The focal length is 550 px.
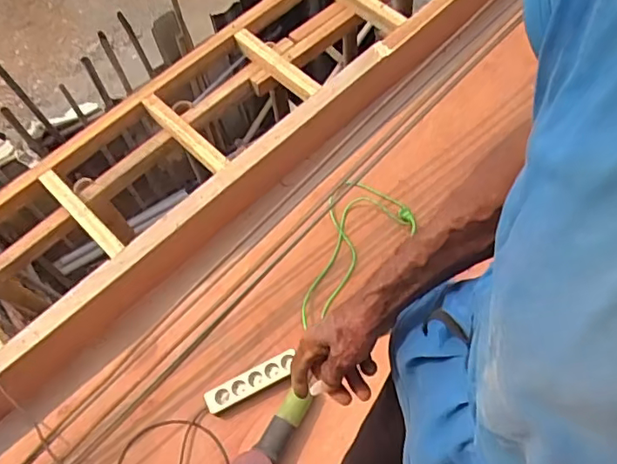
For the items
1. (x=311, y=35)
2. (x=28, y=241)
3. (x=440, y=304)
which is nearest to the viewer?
(x=440, y=304)

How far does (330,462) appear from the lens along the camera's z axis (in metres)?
1.31

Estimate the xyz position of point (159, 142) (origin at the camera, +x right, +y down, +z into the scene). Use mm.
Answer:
(-512, -308, 1900)

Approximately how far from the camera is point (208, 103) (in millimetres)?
1967

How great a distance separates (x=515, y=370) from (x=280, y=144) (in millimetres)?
1556

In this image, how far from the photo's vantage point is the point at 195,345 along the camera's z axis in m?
1.44

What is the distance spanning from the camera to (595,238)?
0.21 metres

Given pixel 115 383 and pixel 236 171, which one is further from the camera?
pixel 236 171

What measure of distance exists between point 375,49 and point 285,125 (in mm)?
441

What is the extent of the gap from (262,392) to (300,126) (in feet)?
2.90

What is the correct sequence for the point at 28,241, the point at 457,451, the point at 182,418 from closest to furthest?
the point at 457,451 → the point at 182,418 → the point at 28,241

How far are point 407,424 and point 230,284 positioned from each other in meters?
0.95

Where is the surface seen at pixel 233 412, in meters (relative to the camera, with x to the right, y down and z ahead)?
(-0.186, 0.449, 1.377)

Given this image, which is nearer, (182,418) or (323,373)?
(323,373)

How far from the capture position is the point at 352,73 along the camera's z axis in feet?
6.14

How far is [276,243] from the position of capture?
1.47m

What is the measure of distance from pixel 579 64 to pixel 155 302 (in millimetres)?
1784

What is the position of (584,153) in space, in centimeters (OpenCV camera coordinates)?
(10.6, -3.0, 21.2)

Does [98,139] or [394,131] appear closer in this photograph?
[394,131]

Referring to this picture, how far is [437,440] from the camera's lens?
0.51 m

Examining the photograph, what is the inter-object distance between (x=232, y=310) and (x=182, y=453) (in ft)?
1.20

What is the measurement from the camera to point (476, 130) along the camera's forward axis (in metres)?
1.73

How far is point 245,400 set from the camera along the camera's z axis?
1380 mm
